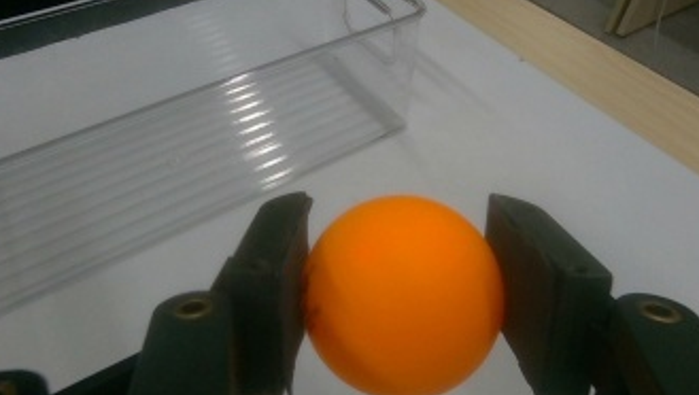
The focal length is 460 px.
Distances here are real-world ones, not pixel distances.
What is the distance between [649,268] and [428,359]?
191 mm

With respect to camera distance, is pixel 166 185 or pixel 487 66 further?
pixel 487 66

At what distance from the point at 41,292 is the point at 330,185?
0.464ft

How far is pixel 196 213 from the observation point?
23.2 cm

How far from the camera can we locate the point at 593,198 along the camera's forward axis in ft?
0.786

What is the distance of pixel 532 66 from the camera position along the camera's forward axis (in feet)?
1.016

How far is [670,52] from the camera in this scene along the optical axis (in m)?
1.472

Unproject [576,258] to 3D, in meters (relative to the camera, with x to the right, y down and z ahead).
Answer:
(0.033, 0.009, 0.067)

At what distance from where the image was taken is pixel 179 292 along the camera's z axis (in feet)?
0.674

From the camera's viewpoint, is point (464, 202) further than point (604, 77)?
No

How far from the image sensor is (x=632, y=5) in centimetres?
143.3

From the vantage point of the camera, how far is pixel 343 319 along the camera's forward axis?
72 mm

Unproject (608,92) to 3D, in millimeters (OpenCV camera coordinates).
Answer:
(184, -75, 324)

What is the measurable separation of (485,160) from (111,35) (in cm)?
27.8

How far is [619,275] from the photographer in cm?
21.1

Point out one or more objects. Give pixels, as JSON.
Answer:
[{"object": "clear tray", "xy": [149, 170]}]

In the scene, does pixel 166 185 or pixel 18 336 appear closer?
pixel 18 336

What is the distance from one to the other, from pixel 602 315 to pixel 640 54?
1.734 metres
